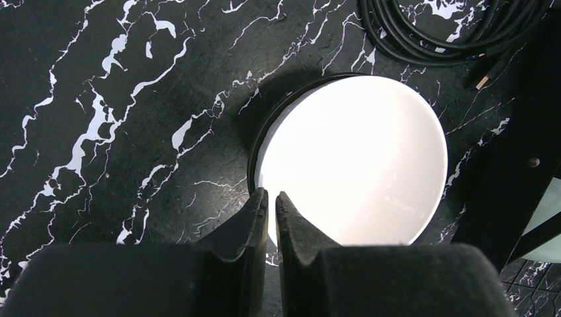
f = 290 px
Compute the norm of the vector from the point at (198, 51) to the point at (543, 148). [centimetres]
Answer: 26.9 centimetres
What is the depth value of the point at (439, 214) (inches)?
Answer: 11.4 inches
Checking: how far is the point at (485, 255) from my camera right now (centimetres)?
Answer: 23.6 centimetres
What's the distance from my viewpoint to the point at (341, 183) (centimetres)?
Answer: 18.8 centimetres
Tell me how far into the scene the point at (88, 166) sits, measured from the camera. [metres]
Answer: 0.217 metres
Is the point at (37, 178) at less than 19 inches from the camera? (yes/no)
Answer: yes
